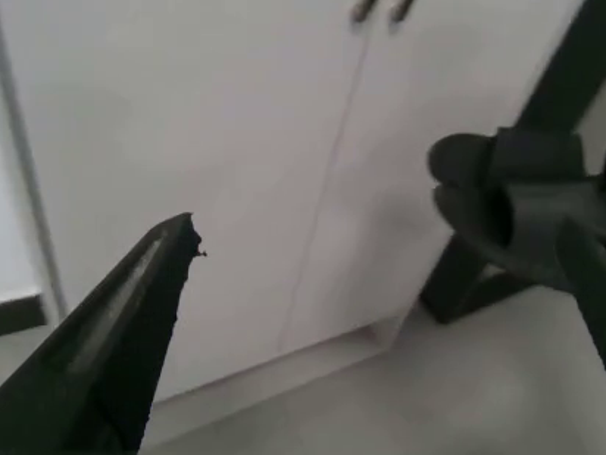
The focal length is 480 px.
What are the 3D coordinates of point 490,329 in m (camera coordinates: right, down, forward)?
(0.355, 0.193, 0.883)

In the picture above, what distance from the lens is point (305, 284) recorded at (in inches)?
19.59

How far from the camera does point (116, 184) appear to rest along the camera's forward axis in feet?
0.97

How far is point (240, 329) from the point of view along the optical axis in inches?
19.13

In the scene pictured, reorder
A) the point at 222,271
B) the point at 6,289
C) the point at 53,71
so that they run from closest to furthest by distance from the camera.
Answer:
the point at 53,71 → the point at 222,271 → the point at 6,289

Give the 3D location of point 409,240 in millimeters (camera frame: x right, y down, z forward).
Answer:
(125, 16, 563)

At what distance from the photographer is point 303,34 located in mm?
302

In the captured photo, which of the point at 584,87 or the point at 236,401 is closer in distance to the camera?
the point at 584,87

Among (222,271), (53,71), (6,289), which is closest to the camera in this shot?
(53,71)

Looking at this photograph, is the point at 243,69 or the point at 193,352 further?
the point at 193,352

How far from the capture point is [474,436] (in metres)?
0.73

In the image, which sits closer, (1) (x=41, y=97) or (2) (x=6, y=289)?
(1) (x=41, y=97)

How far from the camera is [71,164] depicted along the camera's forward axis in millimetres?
272

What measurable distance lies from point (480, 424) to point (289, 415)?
0.31 metres

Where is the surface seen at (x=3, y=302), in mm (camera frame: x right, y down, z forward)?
(-367, 93, 612)

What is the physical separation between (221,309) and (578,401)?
0.72 meters

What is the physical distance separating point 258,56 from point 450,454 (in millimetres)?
650

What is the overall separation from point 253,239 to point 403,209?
184 millimetres

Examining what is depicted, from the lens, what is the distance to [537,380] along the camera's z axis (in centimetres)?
82.3

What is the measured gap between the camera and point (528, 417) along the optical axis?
767 mm

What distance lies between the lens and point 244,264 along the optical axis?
41.8 cm

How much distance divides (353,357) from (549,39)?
1.729 feet

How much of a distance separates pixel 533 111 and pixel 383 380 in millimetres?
472
